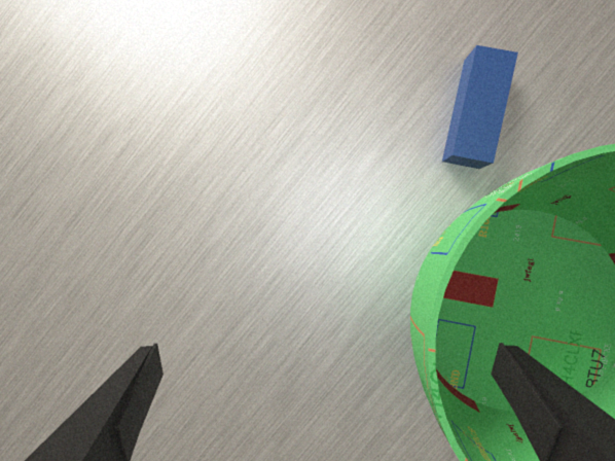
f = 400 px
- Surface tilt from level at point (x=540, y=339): 0°
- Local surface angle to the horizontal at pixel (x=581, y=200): 76°
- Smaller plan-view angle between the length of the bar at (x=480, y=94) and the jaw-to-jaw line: 78°
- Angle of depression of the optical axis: 88°
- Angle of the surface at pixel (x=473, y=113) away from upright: 90°
